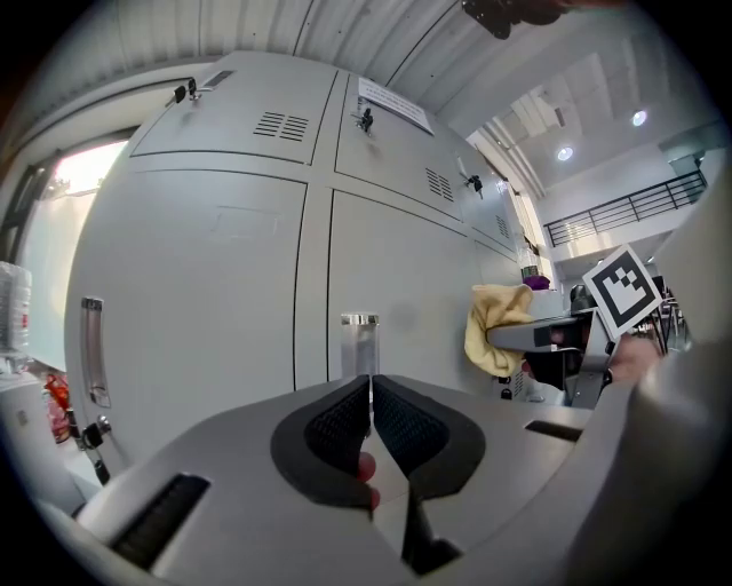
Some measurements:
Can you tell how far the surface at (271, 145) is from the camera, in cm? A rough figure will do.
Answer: Roughly 16 centimeters.
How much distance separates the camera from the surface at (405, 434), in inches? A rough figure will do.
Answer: Roughly 3 inches.
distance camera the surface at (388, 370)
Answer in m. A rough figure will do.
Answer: Roughly 0.18 meters.
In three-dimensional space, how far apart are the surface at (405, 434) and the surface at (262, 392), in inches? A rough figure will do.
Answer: Roughly 5 inches.
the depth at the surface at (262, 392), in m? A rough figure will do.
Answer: Roughly 0.12 meters.
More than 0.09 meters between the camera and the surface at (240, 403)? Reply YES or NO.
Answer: YES.
